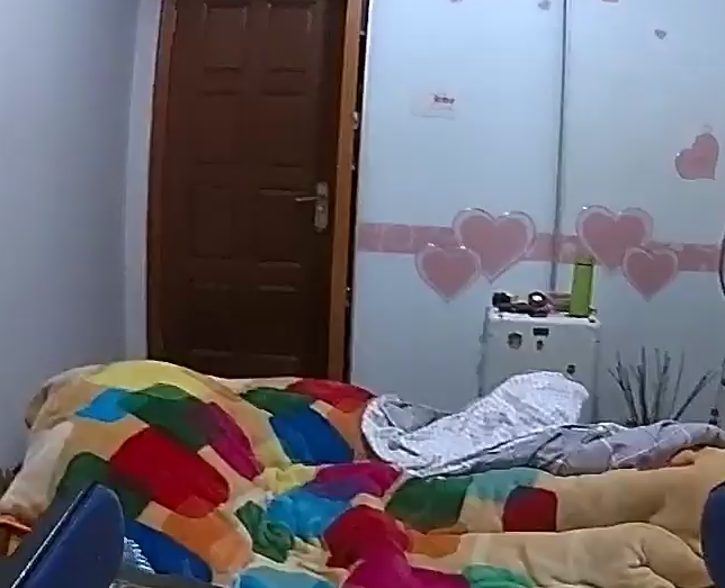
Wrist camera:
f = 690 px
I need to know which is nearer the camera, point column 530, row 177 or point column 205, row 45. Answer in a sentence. Point column 530, row 177 is nearer the lens.
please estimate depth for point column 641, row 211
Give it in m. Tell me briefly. Estimated at 2.23 metres.
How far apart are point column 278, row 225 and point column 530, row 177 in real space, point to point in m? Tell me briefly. ~1.12 metres
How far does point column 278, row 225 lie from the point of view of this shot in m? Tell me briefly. Somewhere near 2.89 metres.
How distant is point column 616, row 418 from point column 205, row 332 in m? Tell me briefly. Approximately 1.73 metres.
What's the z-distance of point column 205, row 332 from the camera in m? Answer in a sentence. That's 2.97 metres.
